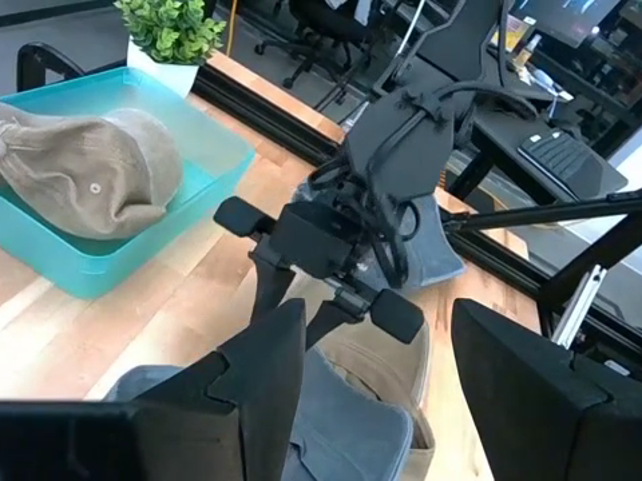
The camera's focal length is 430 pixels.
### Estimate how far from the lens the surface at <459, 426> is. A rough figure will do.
47 cm.

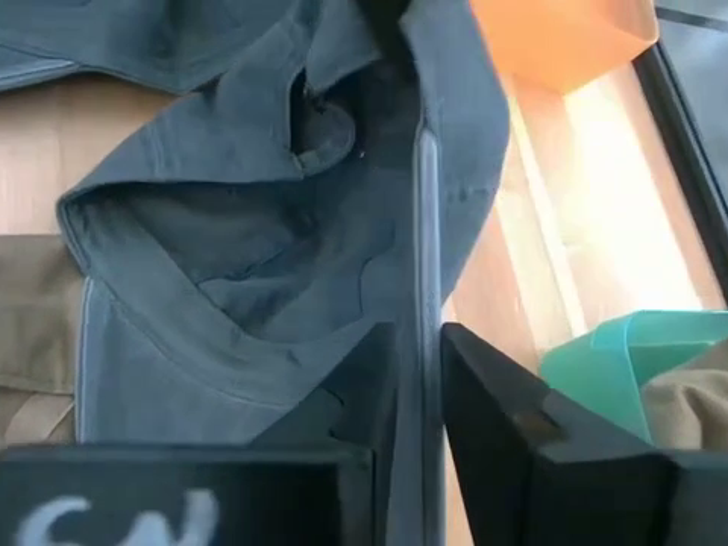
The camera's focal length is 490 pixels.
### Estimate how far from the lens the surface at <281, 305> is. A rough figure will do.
20 cm.

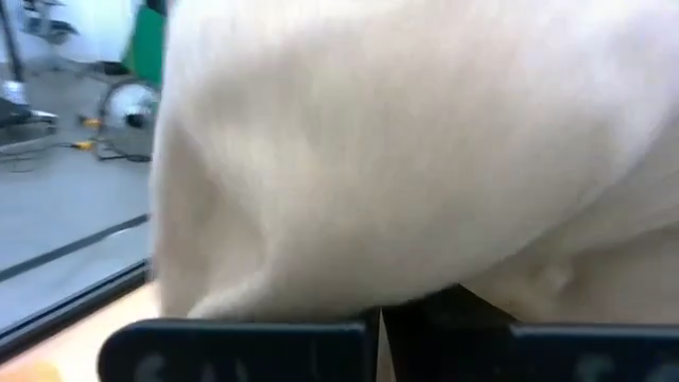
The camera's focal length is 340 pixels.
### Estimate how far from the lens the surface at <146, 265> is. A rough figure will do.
42 cm.

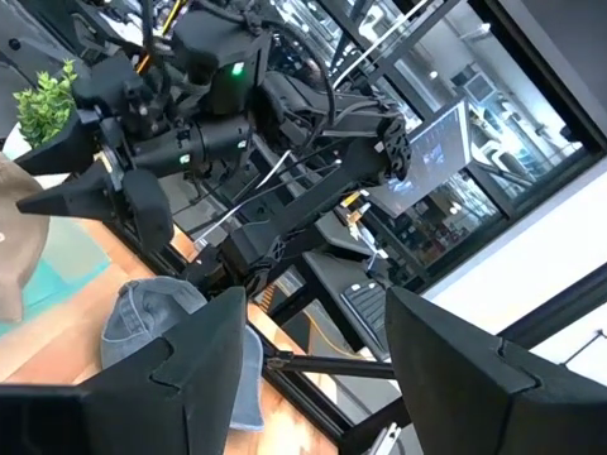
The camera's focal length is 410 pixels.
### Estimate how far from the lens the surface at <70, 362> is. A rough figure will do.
43 cm.

